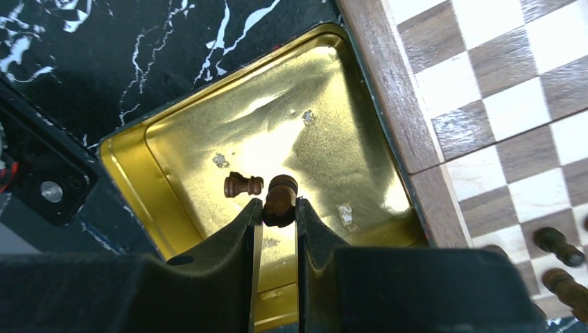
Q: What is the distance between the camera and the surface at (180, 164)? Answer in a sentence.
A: The range from the camera to the surface at (180, 164) is 23.8 centimetres.
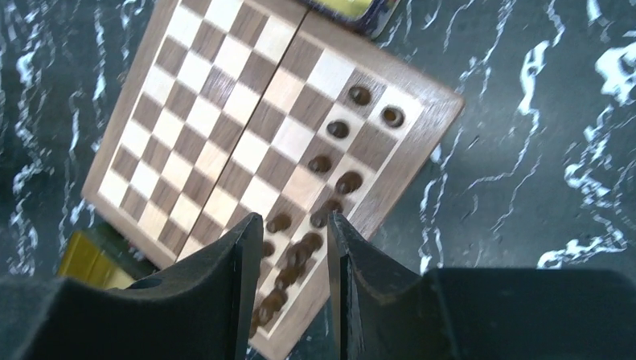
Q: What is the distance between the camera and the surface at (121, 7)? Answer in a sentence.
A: The range from the camera to the surface at (121, 7) is 36.8 centimetres.
